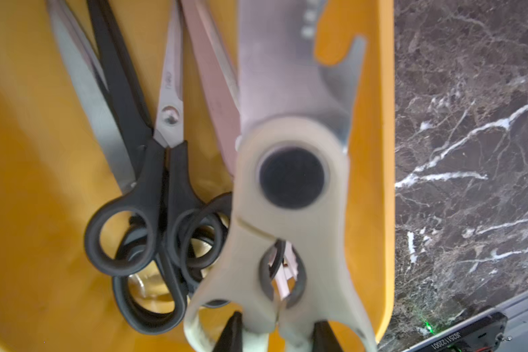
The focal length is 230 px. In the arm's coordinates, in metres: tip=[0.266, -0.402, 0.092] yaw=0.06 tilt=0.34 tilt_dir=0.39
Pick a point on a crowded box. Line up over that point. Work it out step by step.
Crowded box: at (16, 139)
Where the gripper would land: (278, 327)
Offset right in the image ≈ -0.104 m
Offset up in the image ≈ 0.068 m
Image right, in the arm's axes = (cos(yaw), sin(yaw)) = (cos(0.06), sin(0.06)) = (0.998, 0.060)
Image up, in the arm's axes = (-sin(yaw), cos(yaw)) = (-0.060, 0.998)
Move = offset right * image right + offset up * image up = -0.104 * (0.998, 0.060) + 0.068 * (-0.060, 0.998) = (-0.108, 0.062) m
Goal = tip + move = (0.266, -0.402) + (-0.108, 0.062) = (0.158, -0.340) m
Length of the move = sqrt((-0.108)^2 + 0.062^2) = 0.125 m
Lined up before moving (within 0.02 m)? 0.125 >= 0.02, so no
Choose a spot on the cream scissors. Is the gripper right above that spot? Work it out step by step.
Cream scissors: at (251, 261)
Where the gripper would land: (278, 327)
Offset right in the image ≈ -0.012 m
Offset up in the image ≈ 0.040 m
Image right, in the arm's axes = (cos(yaw), sin(yaw)) = (cos(0.06), sin(0.06)) = (0.998, 0.060)
Image up, in the arm's axes = (-sin(yaw), cos(yaw)) = (-0.060, 0.998)
Move = offset right * image right + offset up * image up = -0.012 * (0.998, 0.060) + 0.040 * (-0.060, 0.998) = (-0.014, 0.039) m
Goal = tip + move = (0.266, -0.402) + (-0.014, 0.039) = (0.252, -0.363) m
Length of the move = sqrt((-0.014)^2 + 0.039^2) = 0.041 m
Lined up (within 0.02 m)? 0.041 >= 0.02, so no
